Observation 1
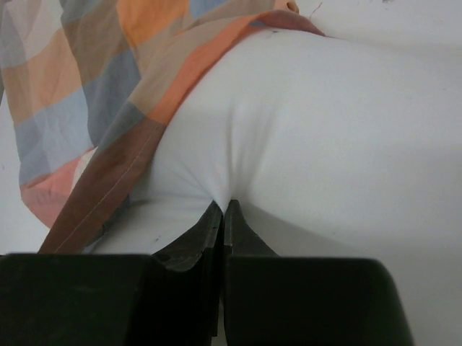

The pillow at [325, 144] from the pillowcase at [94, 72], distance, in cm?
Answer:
38.9 cm.
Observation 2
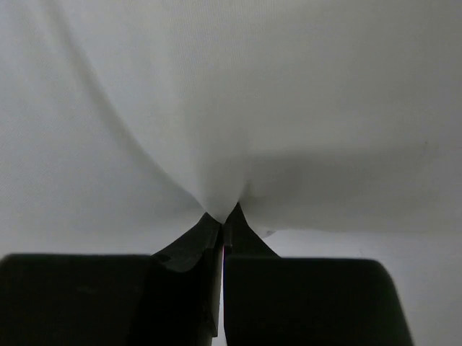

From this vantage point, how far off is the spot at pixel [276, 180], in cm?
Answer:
13.4 cm.
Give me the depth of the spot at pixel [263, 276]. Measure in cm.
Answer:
3.2 cm.
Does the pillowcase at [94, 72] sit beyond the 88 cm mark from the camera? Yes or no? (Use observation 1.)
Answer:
No.
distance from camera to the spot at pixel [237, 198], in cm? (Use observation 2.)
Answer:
14.1 cm.
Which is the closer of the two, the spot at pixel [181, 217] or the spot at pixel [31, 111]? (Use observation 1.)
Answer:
The spot at pixel [181, 217].
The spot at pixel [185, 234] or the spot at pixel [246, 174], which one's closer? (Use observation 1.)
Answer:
The spot at pixel [185, 234].
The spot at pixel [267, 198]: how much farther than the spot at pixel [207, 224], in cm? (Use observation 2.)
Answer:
3.2 cm.
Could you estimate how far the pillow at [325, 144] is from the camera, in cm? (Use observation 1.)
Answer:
14.3 cm.
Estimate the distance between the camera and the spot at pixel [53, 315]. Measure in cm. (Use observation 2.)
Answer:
3.0 cm.
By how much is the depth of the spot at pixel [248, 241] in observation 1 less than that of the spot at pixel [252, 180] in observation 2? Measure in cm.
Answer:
4.6 cm.
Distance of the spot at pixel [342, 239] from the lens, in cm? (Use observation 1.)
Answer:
13.4 cm.
